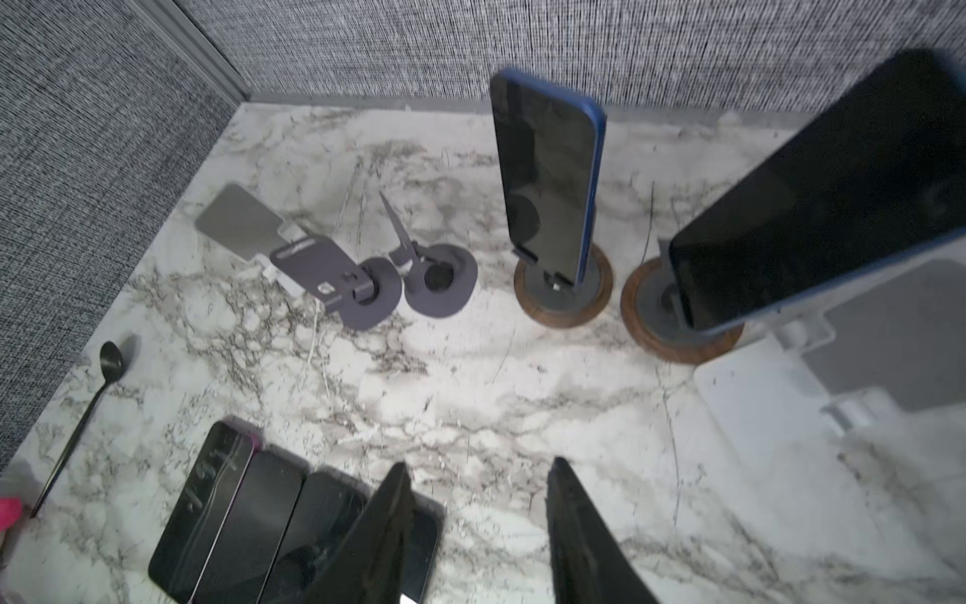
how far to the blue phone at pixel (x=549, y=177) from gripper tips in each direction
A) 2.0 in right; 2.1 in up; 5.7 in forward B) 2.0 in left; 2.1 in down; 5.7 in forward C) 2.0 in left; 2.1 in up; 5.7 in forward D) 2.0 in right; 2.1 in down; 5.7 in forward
A)
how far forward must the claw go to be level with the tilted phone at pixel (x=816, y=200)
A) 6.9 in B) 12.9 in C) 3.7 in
C)
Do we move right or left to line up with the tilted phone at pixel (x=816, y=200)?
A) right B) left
A)
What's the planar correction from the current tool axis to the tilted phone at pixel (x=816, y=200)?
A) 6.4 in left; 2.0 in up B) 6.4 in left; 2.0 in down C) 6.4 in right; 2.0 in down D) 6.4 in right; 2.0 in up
D)
